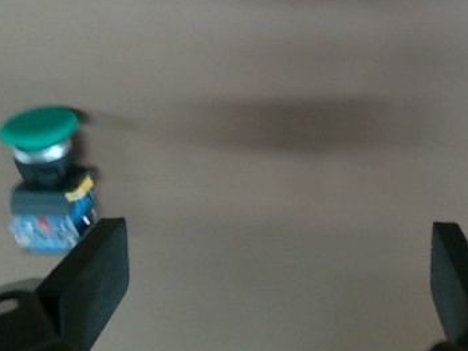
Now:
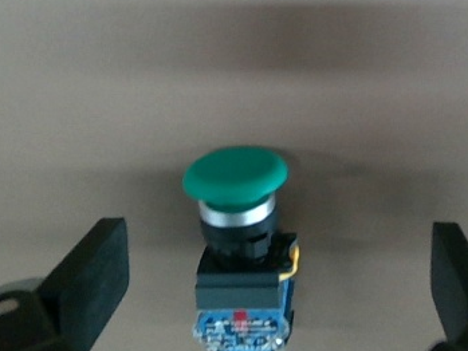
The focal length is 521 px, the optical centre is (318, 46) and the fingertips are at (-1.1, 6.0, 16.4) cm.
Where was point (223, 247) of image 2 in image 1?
[26, 174]
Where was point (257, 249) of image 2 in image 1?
[50, 176]
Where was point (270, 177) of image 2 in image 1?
[60, 130]
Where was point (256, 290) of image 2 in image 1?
[53, 203]
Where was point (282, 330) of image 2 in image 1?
[72, 232]
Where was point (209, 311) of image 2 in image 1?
[20, 216]
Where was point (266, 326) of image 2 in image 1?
[61, 228]
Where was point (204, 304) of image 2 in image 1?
[16, 212]
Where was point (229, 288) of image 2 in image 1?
[34, 201]
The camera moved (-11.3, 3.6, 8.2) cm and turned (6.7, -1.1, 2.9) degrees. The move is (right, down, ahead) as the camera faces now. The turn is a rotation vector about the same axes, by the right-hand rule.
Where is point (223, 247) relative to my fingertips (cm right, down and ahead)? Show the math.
In image 1: (26, 174)
Lens distortion: small
Corrected for the turn = (26, 174) rotated by (-6.7, 1.1, -2.9) degrees = (37, 254)
Disparity in x = 37 - 223 = -186 px
Pixels from centre = 37 - 318 = -281 px
Depth = (focal length * move right - pixels from centre * move ahead) / disparity = (521 * (-11.3) - (-281) * 8.2) / (-186) = (-5887.3 - (-2304.2)) / (-186) = -3583.1 / (-186) = 19.3 cm
Right of the camera = (x - centre x) * depth / focal length = (223 - 318) * 19.3 / 521 = -3.5 cm
Down from the camera = (y - centre y) * depth / focal length = (247 - 46) * 19.3 / 521 = 7.4 cm
Offset = (right, down, depth) - fingertips = (-3.5, 7.4, 19.3) - (-1.1, 6.0, 16.4) = (-2.4, 1.4, 2.9) cm
Between the fingers? no
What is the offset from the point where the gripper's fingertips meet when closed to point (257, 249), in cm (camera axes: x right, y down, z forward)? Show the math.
In image 1: (50, 176)
Lens distortion: small
Corrected for the turn = (50, 176) rotated by (-6.7, 1.1, -2.9) degrees = (61, 255)
Disparity in x = 61 - 257 = -196 px
Pixels from centre = 61 - 318 = -257 px
Depth = (focal length * move right - pixels from centre * move ahead) / disparity = (521 * (-11.3) - (-257) * 8.2) / (-196) = (-5887.3 - (-2107.4)) / (-196) = -3779.9 / (-196) = 19.3 cm
Right of the camera = (x - centre x) * depth / focal length = (257 - 318) * 19.3 / 521 = -2.3 cm
Down from the camera = (y - centre y) * depth / focal length = (249 - 46) * 19.3 / 521 = 7.5 cm
Offset = (right, down, depth) - fingertips = (-2.3, 7.5, 19.3) - (-1.1, 6.0, 16.4) = (-1.2, 1.5, 2.9) cm
Between the fingers? no
